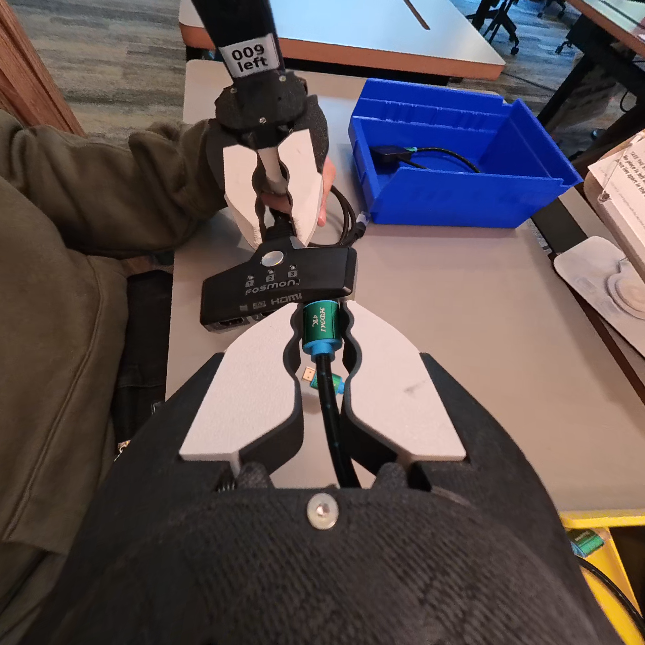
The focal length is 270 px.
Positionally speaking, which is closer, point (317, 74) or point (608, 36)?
point (317, 74)

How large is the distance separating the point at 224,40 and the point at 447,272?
357 mm

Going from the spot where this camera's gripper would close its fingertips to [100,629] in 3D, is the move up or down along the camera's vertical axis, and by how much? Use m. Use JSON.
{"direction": "down", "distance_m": 0.051}

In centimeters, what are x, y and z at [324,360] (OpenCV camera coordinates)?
(0.1, 1.7, 12.2)

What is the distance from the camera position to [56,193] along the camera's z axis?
278 millimetres

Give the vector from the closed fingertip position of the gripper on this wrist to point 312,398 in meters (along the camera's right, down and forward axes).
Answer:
(-0.011, 0.090, 0.150)

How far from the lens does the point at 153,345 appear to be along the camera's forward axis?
1.048 ft

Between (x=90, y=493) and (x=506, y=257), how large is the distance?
588 mm

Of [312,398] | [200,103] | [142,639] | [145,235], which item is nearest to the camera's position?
[142,639]

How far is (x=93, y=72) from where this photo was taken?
166.2cm

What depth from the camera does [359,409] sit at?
7.4 centimetres

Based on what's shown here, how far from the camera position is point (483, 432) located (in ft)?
0.22

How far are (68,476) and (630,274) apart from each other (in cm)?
77.6

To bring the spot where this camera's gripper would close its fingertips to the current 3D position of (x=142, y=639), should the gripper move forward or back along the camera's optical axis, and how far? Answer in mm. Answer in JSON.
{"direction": "back", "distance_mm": 108}

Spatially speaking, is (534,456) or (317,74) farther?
(317,74)

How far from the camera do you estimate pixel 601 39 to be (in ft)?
4.53

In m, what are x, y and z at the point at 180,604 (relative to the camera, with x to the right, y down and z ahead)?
(-0.021, 0.041, 0.040)

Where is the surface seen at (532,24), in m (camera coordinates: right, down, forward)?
(2.591, -3.675, 3.332)

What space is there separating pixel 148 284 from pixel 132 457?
0.35m

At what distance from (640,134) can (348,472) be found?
568 mm

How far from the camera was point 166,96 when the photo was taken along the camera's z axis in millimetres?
1661

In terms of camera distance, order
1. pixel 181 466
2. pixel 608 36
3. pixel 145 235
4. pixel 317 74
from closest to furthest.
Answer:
1. pixel 181 466
2. pixel 145 235
3. pixel 317 74
4. pixel 608 36

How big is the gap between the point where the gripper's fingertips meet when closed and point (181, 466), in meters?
0.10

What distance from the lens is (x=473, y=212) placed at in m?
0.42

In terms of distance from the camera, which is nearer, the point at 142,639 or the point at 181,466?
the point at 142,639

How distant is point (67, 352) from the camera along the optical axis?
0.754 ft

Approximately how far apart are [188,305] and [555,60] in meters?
4.63
